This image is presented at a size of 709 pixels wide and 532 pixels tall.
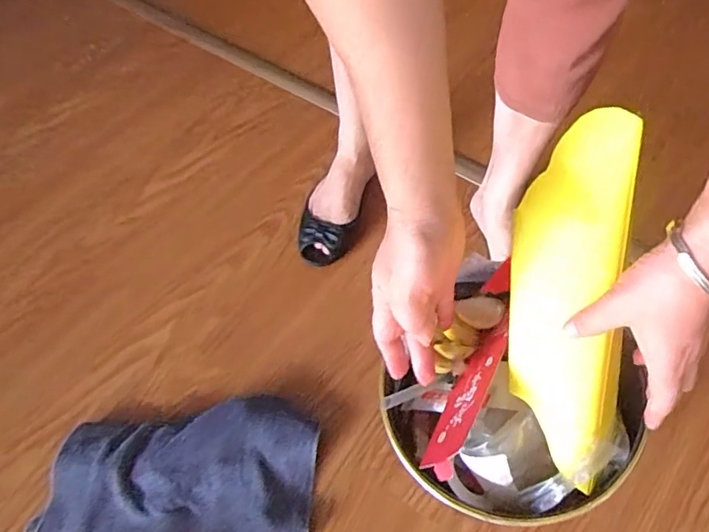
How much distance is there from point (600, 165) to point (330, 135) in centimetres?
62.5

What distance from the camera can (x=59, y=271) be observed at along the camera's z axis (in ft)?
2.72

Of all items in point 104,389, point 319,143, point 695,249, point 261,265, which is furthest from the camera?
point 319,143

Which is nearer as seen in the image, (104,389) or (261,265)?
(104,389)

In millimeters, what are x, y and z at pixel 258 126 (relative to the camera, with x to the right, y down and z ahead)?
(-154, -234, 936)

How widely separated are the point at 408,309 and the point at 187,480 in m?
0.40

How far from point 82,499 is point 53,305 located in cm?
29.2

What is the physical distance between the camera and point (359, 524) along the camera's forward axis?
0.57 meters

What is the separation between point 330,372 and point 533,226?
382 millimetres

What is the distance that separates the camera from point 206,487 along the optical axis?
599mm

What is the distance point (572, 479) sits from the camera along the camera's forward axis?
331 mm

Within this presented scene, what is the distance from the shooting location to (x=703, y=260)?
0.25m

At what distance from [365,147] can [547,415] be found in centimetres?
50.2

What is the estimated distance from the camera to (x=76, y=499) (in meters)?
0.61

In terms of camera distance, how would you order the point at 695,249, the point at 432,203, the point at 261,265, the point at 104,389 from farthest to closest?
the point at 261,265 → the point at 104,389 → the point at 432,203 → the point at 695,249

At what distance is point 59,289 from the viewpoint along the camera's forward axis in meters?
0.81

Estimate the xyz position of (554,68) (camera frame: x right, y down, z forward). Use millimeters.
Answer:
(197, -196, 493)

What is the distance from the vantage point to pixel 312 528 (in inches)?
22.79

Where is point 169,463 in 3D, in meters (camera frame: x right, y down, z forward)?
(-0.197, 0.218, 0.613)

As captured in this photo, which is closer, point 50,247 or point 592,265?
point 592,265

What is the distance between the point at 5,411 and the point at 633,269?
0.74 m

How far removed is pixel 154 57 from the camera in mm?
1115
